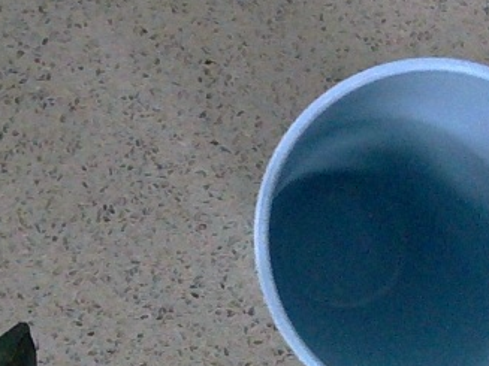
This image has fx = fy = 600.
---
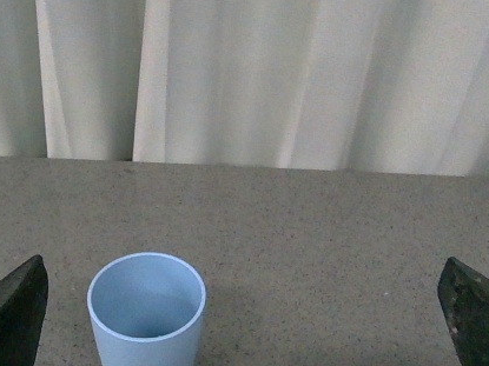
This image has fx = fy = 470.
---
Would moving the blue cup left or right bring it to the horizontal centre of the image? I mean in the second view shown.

right

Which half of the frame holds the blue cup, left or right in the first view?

right

